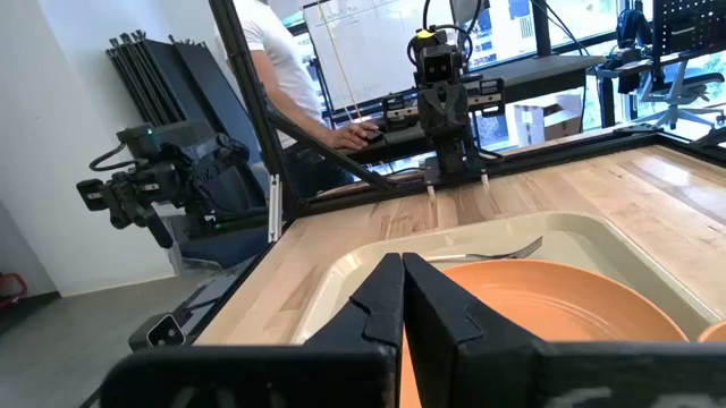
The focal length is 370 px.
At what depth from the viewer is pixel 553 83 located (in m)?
0.954

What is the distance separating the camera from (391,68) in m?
3.027

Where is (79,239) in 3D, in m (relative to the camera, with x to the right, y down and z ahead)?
(-2.027, 0.240, 2.554)

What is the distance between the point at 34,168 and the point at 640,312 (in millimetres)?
3196

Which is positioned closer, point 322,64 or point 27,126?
point 27,126

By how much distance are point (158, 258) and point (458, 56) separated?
2609 millimetres

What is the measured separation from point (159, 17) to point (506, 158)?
9.732 feet

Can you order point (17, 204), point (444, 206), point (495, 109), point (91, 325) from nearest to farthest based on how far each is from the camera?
point (495, 109) → point (444, 206) → point (91, 325) → point (17, 204)

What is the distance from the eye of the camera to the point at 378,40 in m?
2.961

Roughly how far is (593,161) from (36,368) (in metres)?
2.616

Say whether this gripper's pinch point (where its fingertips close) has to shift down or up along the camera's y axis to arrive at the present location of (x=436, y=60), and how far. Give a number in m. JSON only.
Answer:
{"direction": "up", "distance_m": 0.239}

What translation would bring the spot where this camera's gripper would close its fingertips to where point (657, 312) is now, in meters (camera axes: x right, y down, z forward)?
(0.198, 0.059, 0.156)

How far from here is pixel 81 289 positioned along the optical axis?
106.43 inches

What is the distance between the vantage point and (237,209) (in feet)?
3.173

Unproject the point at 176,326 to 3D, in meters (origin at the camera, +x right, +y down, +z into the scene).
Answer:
(-0.234, 0.147, 0.443)

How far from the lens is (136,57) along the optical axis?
223.4 centimetres

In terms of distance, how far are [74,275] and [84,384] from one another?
54.48 inches

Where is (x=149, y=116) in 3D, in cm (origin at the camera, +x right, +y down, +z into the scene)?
(-142.0, -57.5, 235.8)

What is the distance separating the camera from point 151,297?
235.4cm

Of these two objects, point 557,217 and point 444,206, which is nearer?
point 557,217

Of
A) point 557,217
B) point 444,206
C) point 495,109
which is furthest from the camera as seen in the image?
point 444,206

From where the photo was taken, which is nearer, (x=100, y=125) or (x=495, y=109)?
(x=495, y=109)

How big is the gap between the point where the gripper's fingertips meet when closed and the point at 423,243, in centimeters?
42.3

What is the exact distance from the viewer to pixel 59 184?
2.402 m

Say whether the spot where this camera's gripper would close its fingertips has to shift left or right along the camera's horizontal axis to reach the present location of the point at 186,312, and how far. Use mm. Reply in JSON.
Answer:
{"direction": "left", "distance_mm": 259}

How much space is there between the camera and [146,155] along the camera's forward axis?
64.1 cm

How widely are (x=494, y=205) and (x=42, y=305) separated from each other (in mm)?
3495
